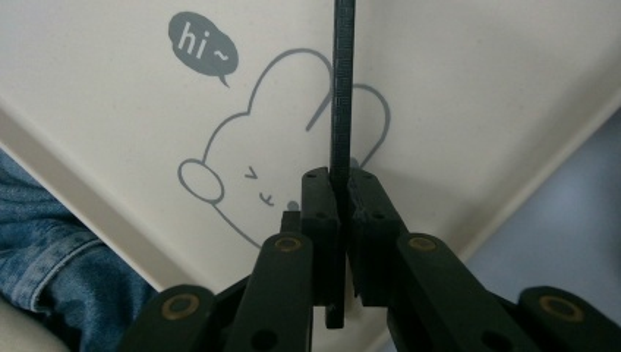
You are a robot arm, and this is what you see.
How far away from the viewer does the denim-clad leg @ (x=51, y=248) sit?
8.1 in

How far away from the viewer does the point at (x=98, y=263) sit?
8.6 in

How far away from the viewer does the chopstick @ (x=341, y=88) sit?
3.2 in

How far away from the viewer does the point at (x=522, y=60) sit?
3.5 in

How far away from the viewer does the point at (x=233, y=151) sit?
4.7 in

